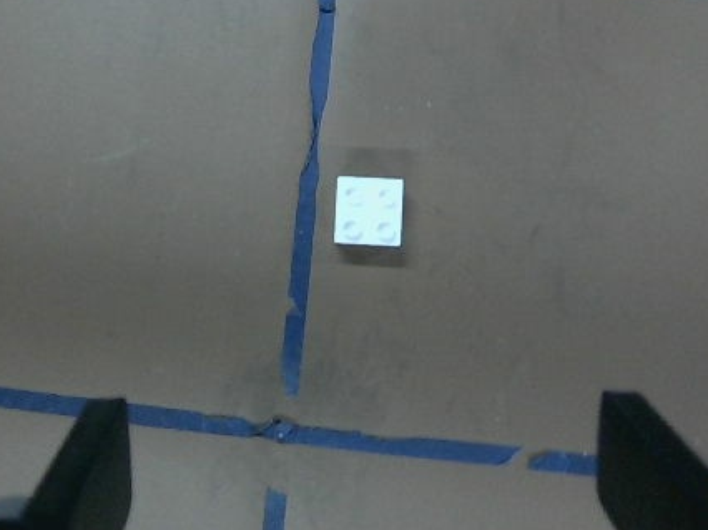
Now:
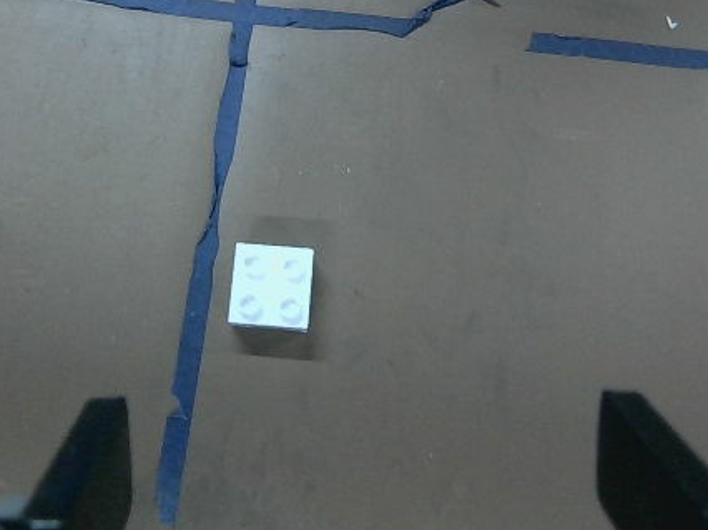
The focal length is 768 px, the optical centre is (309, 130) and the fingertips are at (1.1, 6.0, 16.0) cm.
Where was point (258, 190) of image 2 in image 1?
[350, 125]
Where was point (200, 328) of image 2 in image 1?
[308, 243]
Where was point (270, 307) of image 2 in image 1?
[369, 230]
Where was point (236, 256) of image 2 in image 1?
[338, 188]
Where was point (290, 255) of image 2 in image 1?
[383, 185]
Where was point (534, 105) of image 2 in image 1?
[595, 38]
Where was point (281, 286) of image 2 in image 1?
[377, 212]
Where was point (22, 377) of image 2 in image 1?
[165, 287]
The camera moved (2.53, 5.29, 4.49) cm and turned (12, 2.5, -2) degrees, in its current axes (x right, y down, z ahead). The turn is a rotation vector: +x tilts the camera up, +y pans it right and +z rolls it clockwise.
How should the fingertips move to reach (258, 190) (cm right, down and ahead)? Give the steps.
Match in image 1: (350, 125)
Lens distortion: small
Corrected for the turn = (350, 125) rotated by (-12, -2.5, 2) degrees = (314, 289)
Disparity in y = 289 - 190 = 99 px
Pixels from centre = 289 - 130 = 159 px
Depth = (focal length * move down - pixels from centre * move ahead) / disparity = (768 * 5.29 - 159 * 4.49) / 99 = (4062.72 - 713.91) / 99 = 3348.81 / 99 = 33.8 cm
Right of the camera = (x - centre x) * depth / focal length = (258 - 309) * 33.8 / 768 = -2.2 cm
Down from the camera = (y - centre y) * depth / focal length = (190 - 130) * 33.8 / 768 = 2.6 cm
From the fingertips = (right, down, depth) - fingertips = (-2.2, 2.6, 33.8) - (1.1, 6.0, 16.0) = (-3.3, -3.4, 17.8) cm
Would closing now pinch that exact spot? no
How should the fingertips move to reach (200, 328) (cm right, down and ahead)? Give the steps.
Match in image 1: (308, 243)
Lens distortion: small
Corrected for the turn = (308, 243) rotated by (-12, -2.5, 2) degrees = (266, 415)
Disparity in y = 415 - 328 = 87 px
Pixels from centre = 415 - 130 = 285 px
Depth = (focal length * move down - pixels from centre * move ahead) / disparity = (768 * 5.29 - 285 * 4.49) / 87 = (4062.72 - 1279.65) / 87 = 2783.07 / 87 = 32.0 cm
Right of the camera = (x - centre x) * depth / focal length = (200 - 309) * 32.0 / 768 = -4.5 cm
Down from the camera = (y - centre y) * depth / focal length = (328 - 130) * 32.0 / 768 = 8.2 cm
From the fingertips = (right, down, depth) - fingertips = (-4.5, 8.2, 32.0) - (1.1, 6.0, 16.0) = (-5.6, 2.2, 16.0) cm
Would closing now pinch that exact spot? no
